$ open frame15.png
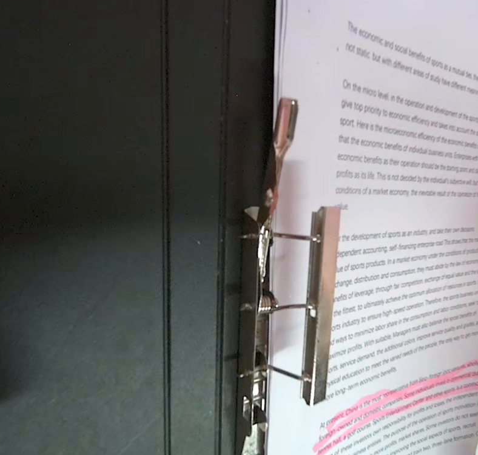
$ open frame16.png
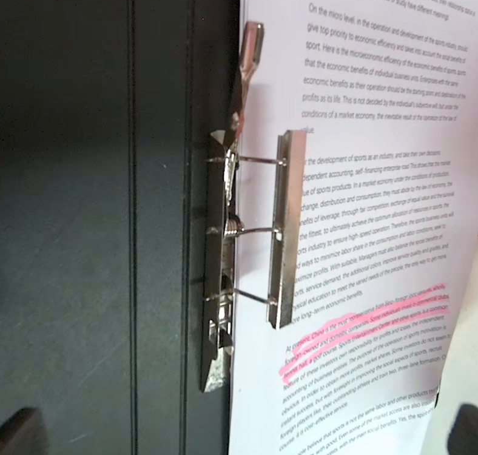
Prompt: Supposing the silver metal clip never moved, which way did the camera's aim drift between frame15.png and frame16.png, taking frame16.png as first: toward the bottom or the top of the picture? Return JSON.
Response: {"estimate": "the top"}

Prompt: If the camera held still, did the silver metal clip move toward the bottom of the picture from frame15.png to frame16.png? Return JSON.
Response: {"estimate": "no"}

